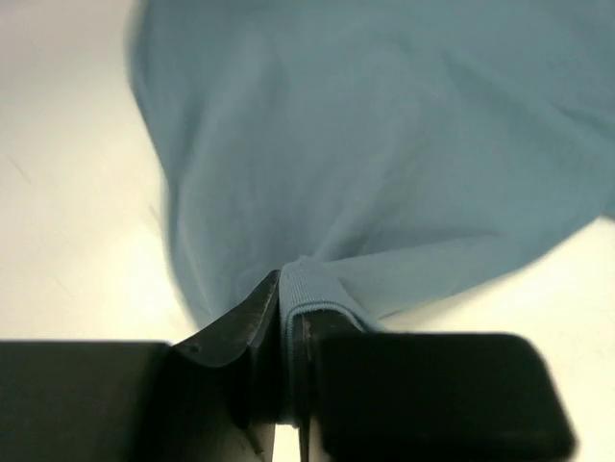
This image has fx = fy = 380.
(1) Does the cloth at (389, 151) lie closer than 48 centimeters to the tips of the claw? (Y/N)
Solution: Y.
